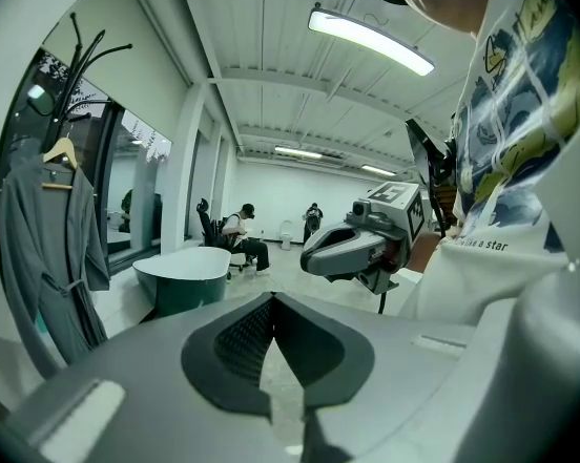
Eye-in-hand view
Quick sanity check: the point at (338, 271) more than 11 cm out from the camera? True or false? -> True
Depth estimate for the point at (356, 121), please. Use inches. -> Around 89 in
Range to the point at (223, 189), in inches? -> Around 118 in
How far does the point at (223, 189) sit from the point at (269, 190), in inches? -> Around 54 in
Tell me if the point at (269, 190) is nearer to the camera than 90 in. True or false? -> False
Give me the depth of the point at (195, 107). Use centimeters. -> Around 127 cm
